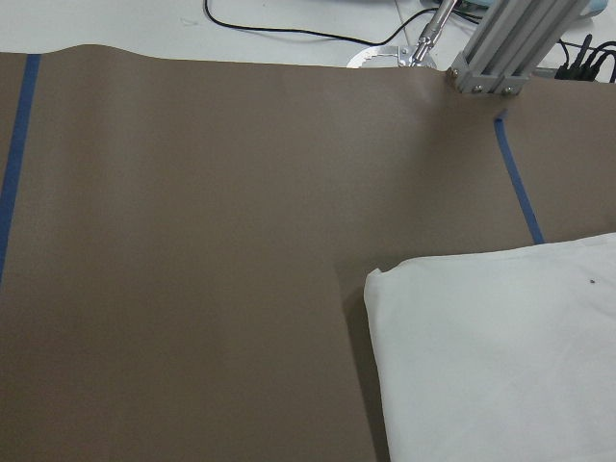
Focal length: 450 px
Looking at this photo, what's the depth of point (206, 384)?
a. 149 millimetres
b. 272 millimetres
b
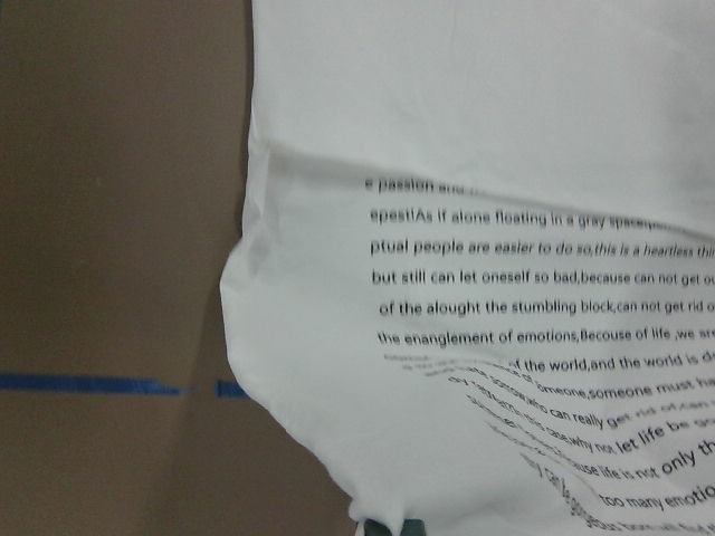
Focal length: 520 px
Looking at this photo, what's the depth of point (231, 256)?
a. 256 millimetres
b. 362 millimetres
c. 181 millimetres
b
